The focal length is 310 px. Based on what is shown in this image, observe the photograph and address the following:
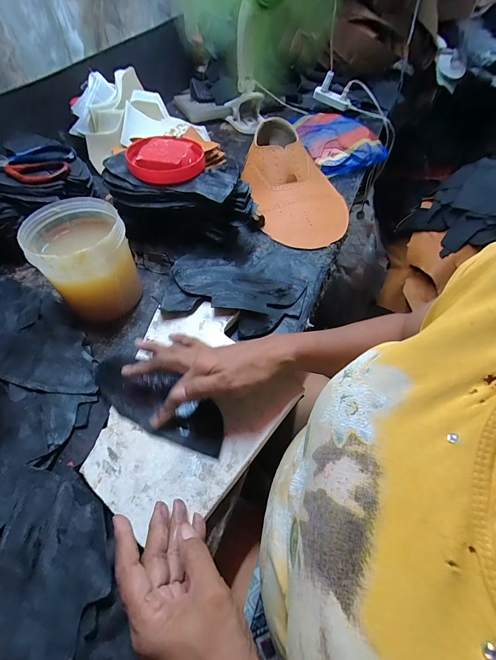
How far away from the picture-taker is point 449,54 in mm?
1057

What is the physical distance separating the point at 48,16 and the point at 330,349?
2.721 ft

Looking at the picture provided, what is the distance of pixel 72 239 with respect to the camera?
0.428 m

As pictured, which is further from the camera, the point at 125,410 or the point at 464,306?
the point at 125,410

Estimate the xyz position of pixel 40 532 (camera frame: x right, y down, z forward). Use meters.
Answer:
(-0.194, 0.190, 0.293)

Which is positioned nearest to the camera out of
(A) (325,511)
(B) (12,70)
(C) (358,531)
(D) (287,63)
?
(C) (358,531)

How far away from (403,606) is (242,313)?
0.343 metres

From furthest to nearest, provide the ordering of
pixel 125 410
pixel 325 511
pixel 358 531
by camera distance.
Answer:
pixel 125 410
pixel 325 511
pixel 358 531

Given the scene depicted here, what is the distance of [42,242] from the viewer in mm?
424

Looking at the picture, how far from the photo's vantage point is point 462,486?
154mm

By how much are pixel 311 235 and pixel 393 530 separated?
47.8 cm

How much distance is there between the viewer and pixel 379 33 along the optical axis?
34.25 inches

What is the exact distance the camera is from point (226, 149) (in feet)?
2.516

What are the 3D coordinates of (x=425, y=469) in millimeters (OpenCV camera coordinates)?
(97, 76, 170)

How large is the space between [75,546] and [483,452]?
1.091 feet

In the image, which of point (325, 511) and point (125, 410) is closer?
point (325, 511)

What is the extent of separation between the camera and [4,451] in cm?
33.4

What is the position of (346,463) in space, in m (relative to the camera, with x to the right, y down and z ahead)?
(0.064, 0.087, 0.203)

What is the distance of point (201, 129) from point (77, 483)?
818 mm

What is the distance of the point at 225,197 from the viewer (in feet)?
1.547

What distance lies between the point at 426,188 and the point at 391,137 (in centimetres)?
82.4

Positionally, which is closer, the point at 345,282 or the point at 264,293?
the point at 264,293

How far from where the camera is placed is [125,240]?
42.2cm
